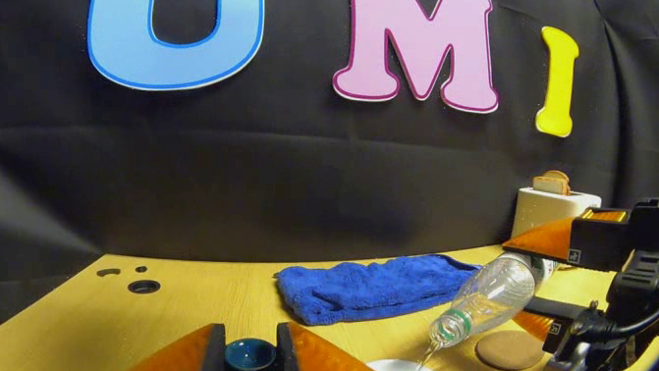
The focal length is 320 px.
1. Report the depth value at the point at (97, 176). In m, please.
Approx. 0.44 m.
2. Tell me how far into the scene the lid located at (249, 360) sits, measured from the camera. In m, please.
Approx. 0.11 m.
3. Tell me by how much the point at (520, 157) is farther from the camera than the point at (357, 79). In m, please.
Approx. 0.14 m.
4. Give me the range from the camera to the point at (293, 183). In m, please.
Approx. 0.53 m.
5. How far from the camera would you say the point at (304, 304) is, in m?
Approx. 0.40 m.
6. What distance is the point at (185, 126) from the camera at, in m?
Approx. 0.45 m.
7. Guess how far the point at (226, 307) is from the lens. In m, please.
Approx. 0.41 m.
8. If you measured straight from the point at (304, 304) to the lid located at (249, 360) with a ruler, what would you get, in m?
Approx. 0.30 m.
